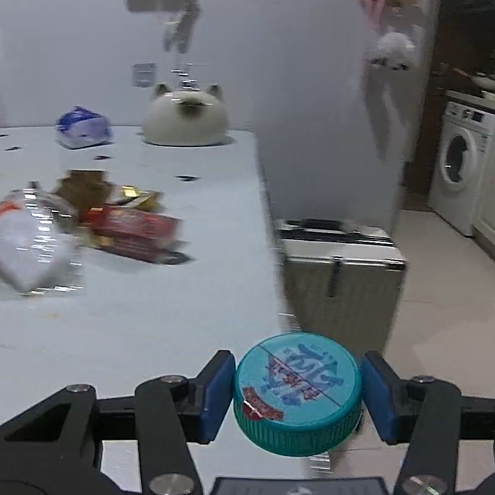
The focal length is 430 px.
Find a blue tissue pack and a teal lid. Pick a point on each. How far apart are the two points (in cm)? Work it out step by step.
Blue tissue pack: at (80, 128), depth: about 71.9 cm
Teal lid: at (297, 382), depth: about 13.0 cm
Difference across the image: about 51.1 cm
Depth difference = 71.9 - 13.0 = 58.9 cm
Total distance = sqrt(difference across the image^2 + depth difference^2) = sqrt(51.1^2 + 58.9^2) = 78.0 cm
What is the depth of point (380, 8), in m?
0.87
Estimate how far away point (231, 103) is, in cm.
96.4
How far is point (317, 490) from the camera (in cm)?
6.0
